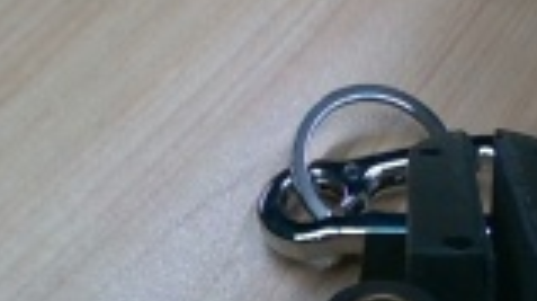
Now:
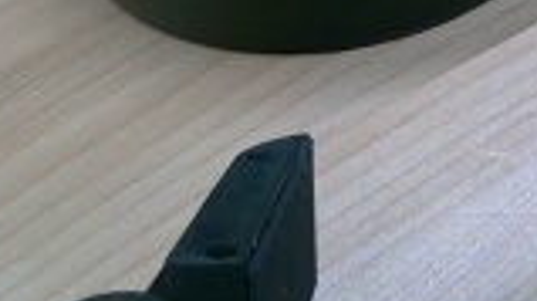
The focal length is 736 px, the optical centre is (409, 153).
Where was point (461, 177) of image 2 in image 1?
out of view
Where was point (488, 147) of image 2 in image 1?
out of view
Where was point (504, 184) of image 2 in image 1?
out of view
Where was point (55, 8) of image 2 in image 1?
out of view
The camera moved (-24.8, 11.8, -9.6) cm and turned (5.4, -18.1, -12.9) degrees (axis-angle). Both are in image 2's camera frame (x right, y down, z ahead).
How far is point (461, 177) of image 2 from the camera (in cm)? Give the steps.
Same point in image 1: out of view, so can't triangulate
Depth by eye ≈ 16.1 cm
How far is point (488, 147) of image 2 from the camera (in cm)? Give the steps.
Same point in image 1: out of view, so can't triangulate
Depth by eye ≈ 16.6 cm
